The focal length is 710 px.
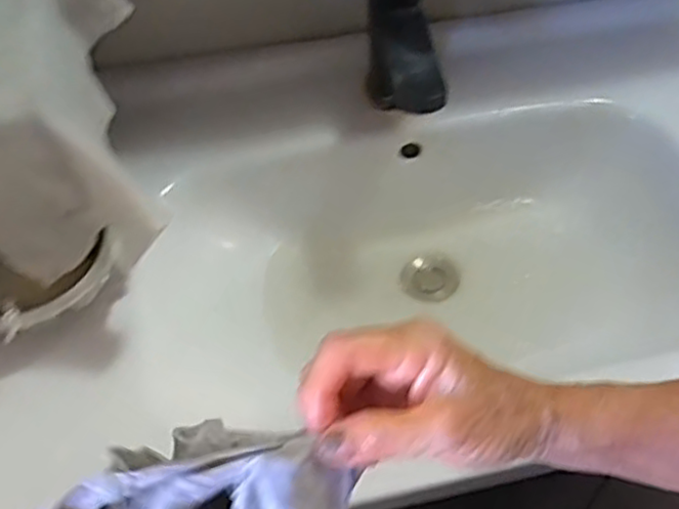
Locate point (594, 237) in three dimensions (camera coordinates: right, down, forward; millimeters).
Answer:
(265, -18, 711)

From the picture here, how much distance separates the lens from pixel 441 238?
74.6cm

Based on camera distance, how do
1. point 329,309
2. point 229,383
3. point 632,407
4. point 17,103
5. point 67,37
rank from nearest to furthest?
point 632,407 → point 17,103 → point 67,37 → point 229,383 → point 329,309

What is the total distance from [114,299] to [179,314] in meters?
0.055

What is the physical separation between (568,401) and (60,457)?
395 millimetres

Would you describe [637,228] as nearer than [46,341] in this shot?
No

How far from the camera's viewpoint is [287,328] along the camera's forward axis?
69.7 centimetres

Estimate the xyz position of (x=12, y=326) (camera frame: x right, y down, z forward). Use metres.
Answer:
(-0.225, 0.053, 0.530)

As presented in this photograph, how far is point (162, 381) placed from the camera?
0.603 metres

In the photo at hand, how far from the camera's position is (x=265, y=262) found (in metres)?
0.701

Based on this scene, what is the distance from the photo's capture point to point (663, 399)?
0.338 metres

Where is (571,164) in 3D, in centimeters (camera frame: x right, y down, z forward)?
(23.2, -8.9, 68.8)

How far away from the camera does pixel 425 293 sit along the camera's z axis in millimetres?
752

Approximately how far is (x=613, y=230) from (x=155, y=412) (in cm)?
46.8

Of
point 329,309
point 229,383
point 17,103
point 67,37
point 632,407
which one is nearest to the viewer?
point 632,407

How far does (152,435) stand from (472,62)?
0.484 m

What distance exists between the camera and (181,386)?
61.1 centimetres

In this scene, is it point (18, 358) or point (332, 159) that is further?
point (332, 159)

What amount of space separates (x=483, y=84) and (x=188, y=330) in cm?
39.6

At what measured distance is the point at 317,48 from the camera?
73.3 cm

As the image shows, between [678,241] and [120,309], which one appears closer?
[120,309]

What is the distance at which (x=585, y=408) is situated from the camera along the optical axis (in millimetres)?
325

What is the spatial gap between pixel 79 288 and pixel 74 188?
89 millimetres
